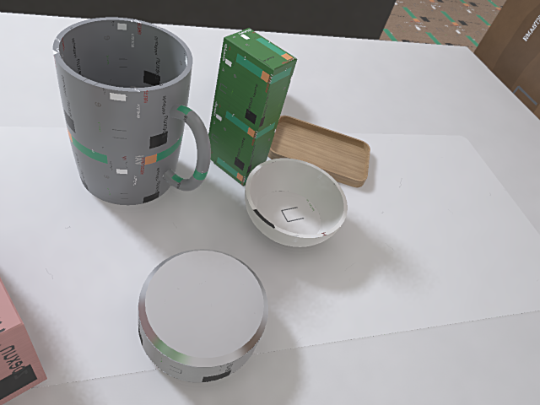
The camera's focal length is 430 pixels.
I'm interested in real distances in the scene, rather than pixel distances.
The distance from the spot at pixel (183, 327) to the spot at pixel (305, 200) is 17.8cm.
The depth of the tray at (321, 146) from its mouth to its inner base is 0.8cm.
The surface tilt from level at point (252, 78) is 90 degrees.
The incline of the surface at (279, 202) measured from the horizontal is 0 degrees.
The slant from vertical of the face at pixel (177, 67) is 1 degree.
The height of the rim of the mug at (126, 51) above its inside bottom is 11.0cm.
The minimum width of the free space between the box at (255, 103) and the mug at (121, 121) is 2.7cm.
